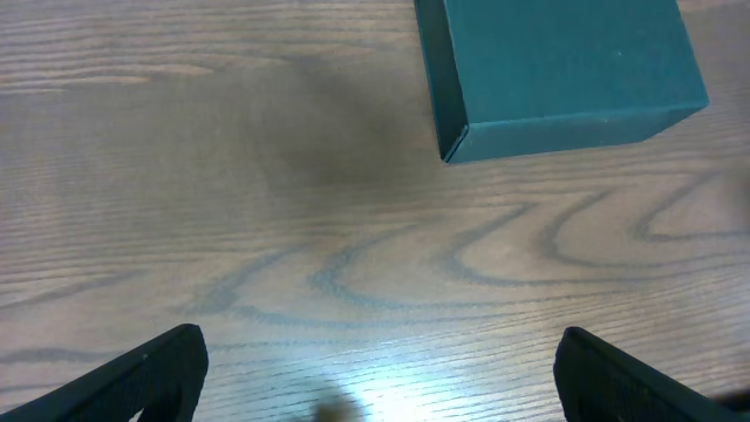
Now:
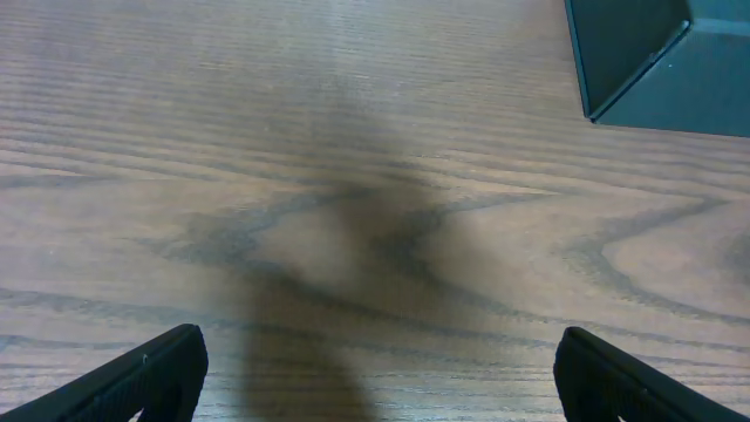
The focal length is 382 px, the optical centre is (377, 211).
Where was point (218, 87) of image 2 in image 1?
[186, 192]
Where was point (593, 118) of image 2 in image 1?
[445, 161]
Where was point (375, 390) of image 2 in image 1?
[323, 366]
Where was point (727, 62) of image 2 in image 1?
[504, 134]
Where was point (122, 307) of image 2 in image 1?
hidden
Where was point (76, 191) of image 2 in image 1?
[118, 285]
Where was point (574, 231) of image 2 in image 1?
[436, 246]
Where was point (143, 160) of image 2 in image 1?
[152, 255]
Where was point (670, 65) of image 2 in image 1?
[471, 140]
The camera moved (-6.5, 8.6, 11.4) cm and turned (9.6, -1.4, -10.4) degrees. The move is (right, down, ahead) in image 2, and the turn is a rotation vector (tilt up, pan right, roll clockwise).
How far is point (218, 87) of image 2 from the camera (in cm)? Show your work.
Same point in image 1: (186, 192)
Lens distortion: small
Without the rotation = (186, 192) rotated by (-9.6, 1.4, 10.4) degrees = (199, 223)
Shift in y = 223 - 87 = 136 px
Pixels from centre = 223 - 211 = 12 px
Depth = (focal length · move down - pixels from centre · move ahead) / shift = (382 · 8.6 - 12 · 11.4) / 136 = (3285.2 - 136.8) / 136 = 3148.4 / 136 = 23.2 cm
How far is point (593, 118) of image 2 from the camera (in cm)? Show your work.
Same point in image 1: (445, 161)
Lens distortion: small
Without the rotation = (445, 161) rotated by (-9.6, 1.4, 10.4) degrees = (456, 239)
Shift in x = 456 - 593 = -137 px
Pixels from centre = 456 - 377 = 79 px
Depth = (focal length · move right - pixels from centre · move ahead) / shift = (382 · (-6.5) - 79 · 11.4) / (-137) = (-2483 - 900.6) / (-137) = -3383.6 / (-137) = 24.7 cm
